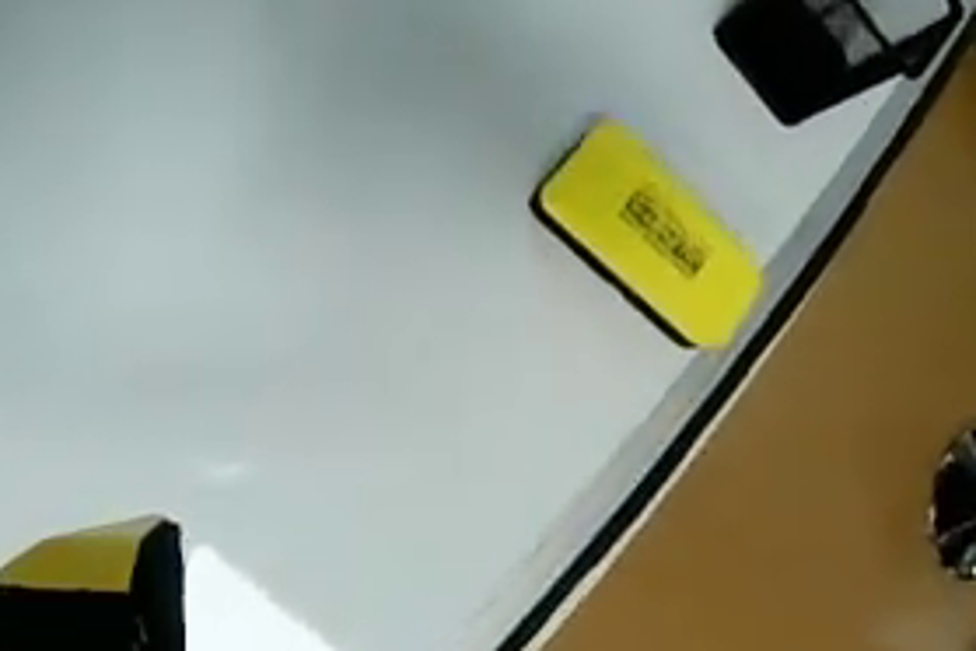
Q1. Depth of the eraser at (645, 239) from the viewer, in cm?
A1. Approximately 32.7 cm.

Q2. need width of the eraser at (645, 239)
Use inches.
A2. Approximately 2.2 in.

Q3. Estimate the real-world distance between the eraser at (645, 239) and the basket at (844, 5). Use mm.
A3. Approximately 143 mm.

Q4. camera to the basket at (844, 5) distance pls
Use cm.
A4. Approximately 32.0 cm.

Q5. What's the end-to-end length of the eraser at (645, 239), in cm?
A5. Approximately 11.4 cm.

